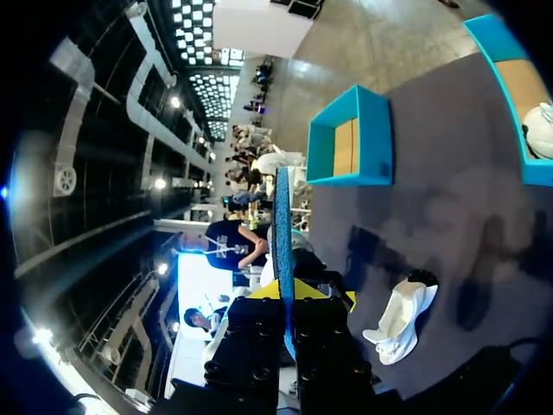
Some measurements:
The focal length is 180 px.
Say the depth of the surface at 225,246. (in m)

1.59 m

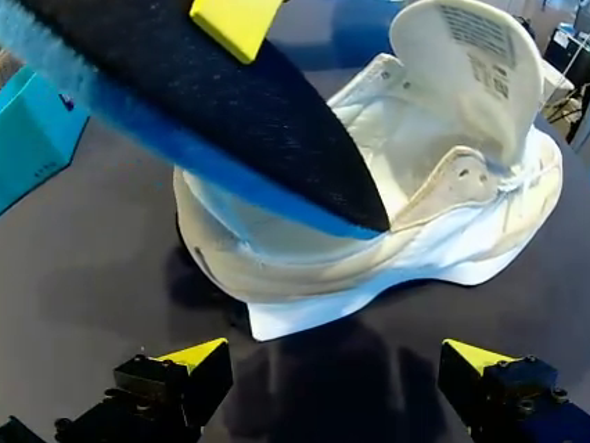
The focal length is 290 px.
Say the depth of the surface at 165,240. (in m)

0.23 m

